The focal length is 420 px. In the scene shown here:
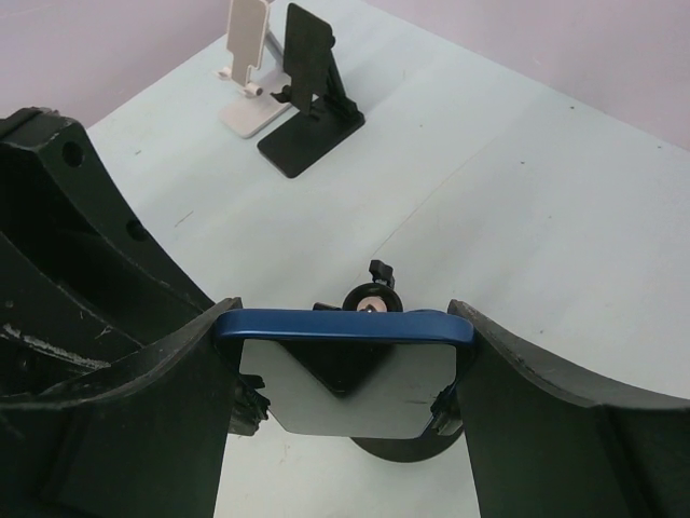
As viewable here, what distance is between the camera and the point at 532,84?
460 millimetres

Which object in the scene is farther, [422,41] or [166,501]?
[422,41]

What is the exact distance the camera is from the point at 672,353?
12.20 inches

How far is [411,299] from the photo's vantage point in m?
0.367

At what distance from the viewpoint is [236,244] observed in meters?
0.429

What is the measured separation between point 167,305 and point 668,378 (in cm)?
34.1

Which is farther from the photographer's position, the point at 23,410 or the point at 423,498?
the point at 423,498

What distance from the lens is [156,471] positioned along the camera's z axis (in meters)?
0.080

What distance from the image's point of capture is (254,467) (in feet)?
1.063

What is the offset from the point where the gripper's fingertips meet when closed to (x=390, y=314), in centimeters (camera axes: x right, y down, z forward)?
(1.1, -0.4, -4.4)

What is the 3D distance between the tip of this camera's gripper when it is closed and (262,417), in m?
0.057

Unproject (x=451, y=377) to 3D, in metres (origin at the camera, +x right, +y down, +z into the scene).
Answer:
(0.030, 0.034, 0.125)

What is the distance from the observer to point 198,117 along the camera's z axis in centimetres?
53.5

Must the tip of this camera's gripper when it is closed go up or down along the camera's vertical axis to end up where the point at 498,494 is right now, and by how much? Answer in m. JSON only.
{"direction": "down", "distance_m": 0.038}

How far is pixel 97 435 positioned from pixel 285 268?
34.5 centimetres

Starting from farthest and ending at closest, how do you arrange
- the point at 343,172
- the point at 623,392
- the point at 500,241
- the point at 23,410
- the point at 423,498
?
the point at 343,172 > the point at 500,241 > the point at 423,498 > the point at 623,392 > the point at 23,410

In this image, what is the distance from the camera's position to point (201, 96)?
0.553 m

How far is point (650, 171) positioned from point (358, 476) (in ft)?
1.218

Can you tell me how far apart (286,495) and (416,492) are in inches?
3.78

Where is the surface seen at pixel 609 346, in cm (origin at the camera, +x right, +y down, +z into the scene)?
(19.9, 6.5, 32.0)

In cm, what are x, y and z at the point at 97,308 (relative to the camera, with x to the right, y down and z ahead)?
(-8.1, 1.5, 13.4)

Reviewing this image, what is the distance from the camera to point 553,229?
0.375 m

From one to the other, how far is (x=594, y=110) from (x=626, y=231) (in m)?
0.146

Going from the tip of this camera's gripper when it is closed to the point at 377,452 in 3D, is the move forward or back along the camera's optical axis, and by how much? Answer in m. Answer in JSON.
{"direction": "forward", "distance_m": 0.160}

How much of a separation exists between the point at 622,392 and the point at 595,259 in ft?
1.081

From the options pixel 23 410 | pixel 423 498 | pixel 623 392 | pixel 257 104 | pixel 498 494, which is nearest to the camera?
pixel 23 410

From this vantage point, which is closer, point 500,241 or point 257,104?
point 500,241
